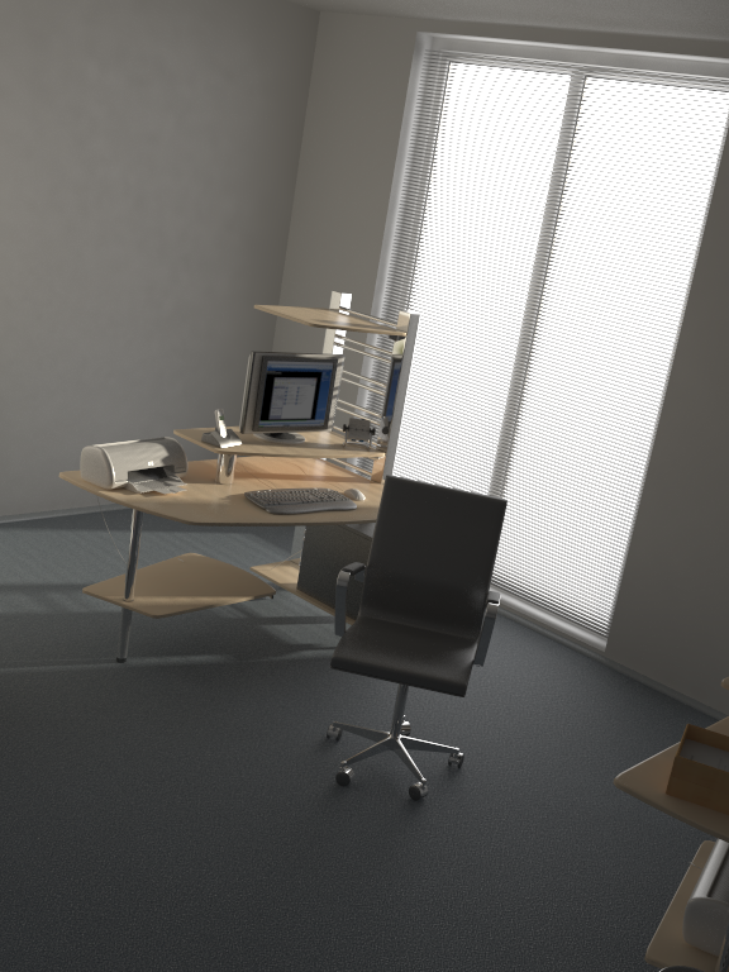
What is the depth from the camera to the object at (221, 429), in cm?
497.4
